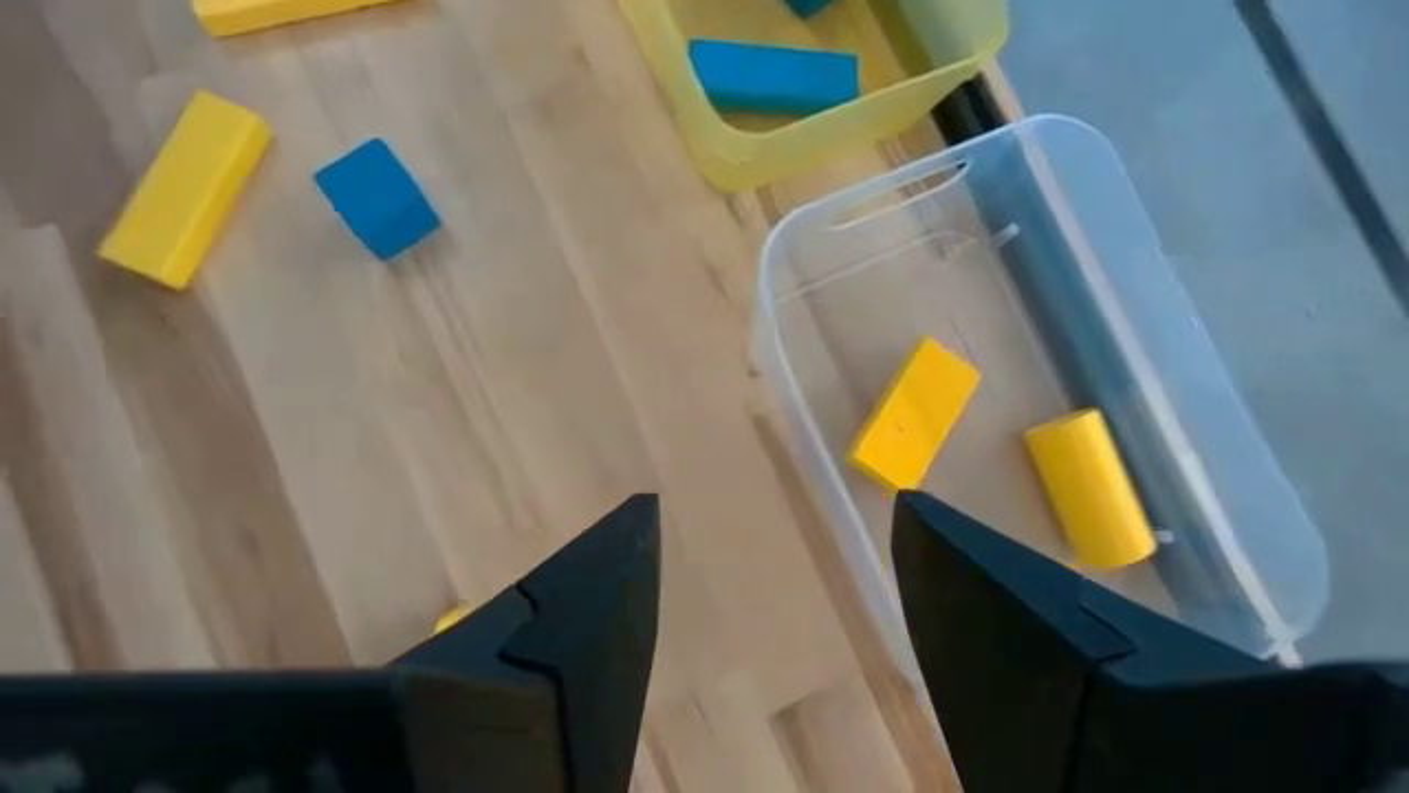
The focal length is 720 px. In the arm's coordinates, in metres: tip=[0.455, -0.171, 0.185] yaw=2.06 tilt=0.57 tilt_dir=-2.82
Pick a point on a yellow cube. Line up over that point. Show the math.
Yellow cube: at (908, 428)
Going straight down, the gripper lands at: (696, 534)
Offset right in the image ≈ 0.085 m
Offset up in the image ≈ 0.043 m
Image right, in the arm's axes = (cos(yaw), sin(yaw)) = (cos(2.06), sin(2.06)) = (-0.470, 0.883)
Image up, in the arm's axes = (-sin(yaw), cos(yaw)) = (-0.883, -0.470)
Move = offset right × image right + offset up × image up = 0.085 × (-0.470, 0.883) + 0.043 × (-0.883, -0.470) = (-0.078, 0.055) m
Target = tip + move = (0.455, -0.171) + (-0.078, 0.055) = (0.377, -0.116) m
Length of the move = √((-0.078)² + 0.055²) = 0.095 m
Lined up before the move (within 0.02 m)? 0.095 ≥ 0.02, so no
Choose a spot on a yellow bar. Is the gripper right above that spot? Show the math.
Yellow bar: at (172, 216)
Going straight down, the gripper lands at: (696, 534)
Offset right in the image ≈ -0.205 m
Offset up in the image ≈ 0.118 m
Image right, in the arm's axes = (cos(yaw), sin(yaw)) = (cos(2.06), sin(2.06)) = (-0.470, 0.883)
Image up, in the arm's axes = (-sin(yaw), cos(yaw)) = (-0.883, -0.470)
Move = offset right × image right + offset up × image up = -0.205 × (-0.470, 0.883) + 0.118 × (-0.883, -0.470) = (-0.008, -0.236) m
Target = tip + move = (0.455, -0.171) + (-0.008, -0.236) = (0.447, -0.407) m
Length of the move = √((-0.008)² + (-0.236)²) = 0.236 m
Lined up (within 0.02 m)? 0.236 ≥ 0.02, so no
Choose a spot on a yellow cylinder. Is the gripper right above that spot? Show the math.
Yellow cylinder: at (1084, 474)
Going straight down, the gripper lands at: (696, 534)
Offset right in the image ≈ 0.157 m
Offset up in the image ≈ 0.024 m
Image right, in the arm's axes = (cos(yaw), sin(yaw)) = (cos(2.06), sin(2.06)) = (-0.470, 0.883)
Image up, in the arm's axes = (-sin(yaw), cos(yaw)) = (-0.883, -0.470)
Move = offset right × image right + offset up × image up = 0.157 × (-0.470, 0.883) + 0.024 × (-0.883, -0.470) = (-0.095, 0.127) m
Target = tip + move = (0.455, -0.171) + (-0.095, 0.127) = (0.360, -0.044) m
Length of the move = √((-0.095)² + 0.127²) = 0.159 m
Lined up (within 0.02 m)? 0.159 ≥ 0.02, so no
